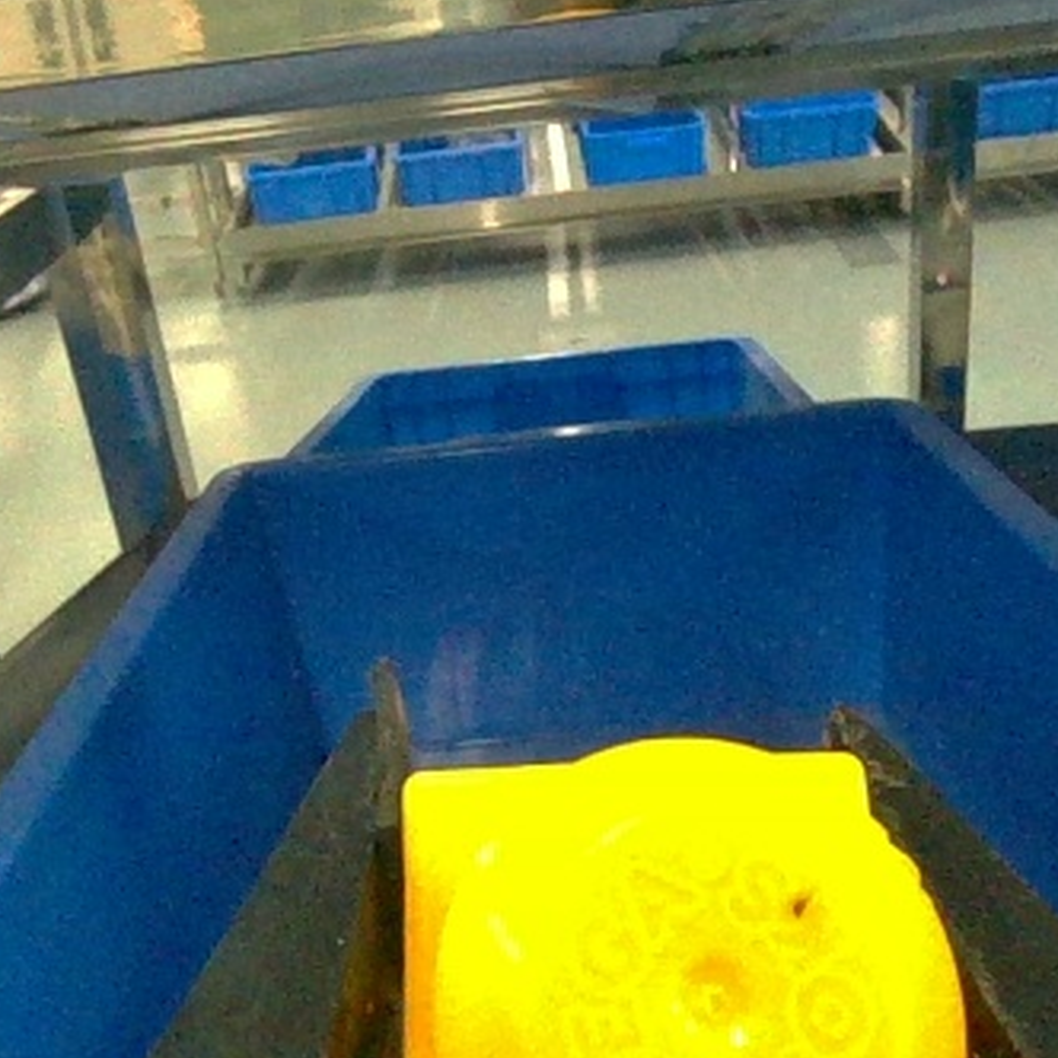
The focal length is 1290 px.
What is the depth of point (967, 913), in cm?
7.0
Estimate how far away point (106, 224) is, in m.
0.978
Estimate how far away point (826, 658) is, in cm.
66.9
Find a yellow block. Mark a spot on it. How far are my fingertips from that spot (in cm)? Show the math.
Where the fingertips would meet: at (603, 767), depth ≈ 10.0 cm
Yellow block: at (686, 989), depth ≈ 6.5 cm
Forward = object depth - fingertip depth = 6.5 - 10.0 = -3.5 cm
Right of the fingertips ≈ 0.1 cm
Down from the fingertips ≈ 0.4 cm
Distance = √(forward² + right² + down²) = √((-3.5)² + 0.1² + 0.4²) = 3.5 cm
